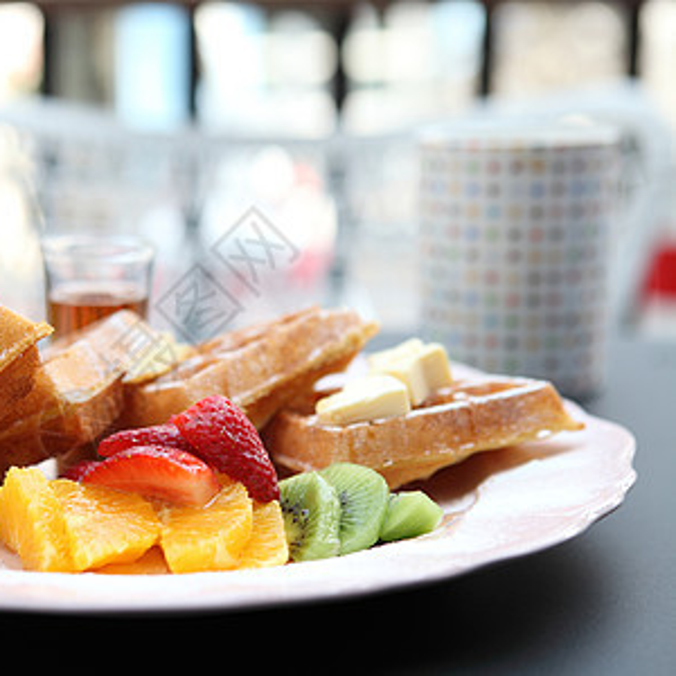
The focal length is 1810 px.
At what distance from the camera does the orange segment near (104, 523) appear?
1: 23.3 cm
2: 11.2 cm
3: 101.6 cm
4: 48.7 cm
4
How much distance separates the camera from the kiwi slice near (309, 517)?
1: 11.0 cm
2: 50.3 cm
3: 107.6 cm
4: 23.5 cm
2
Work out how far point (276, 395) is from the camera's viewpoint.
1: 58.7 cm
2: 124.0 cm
1
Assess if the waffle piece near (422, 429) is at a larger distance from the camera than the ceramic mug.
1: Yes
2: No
2
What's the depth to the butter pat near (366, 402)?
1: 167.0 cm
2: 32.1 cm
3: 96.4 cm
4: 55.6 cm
4
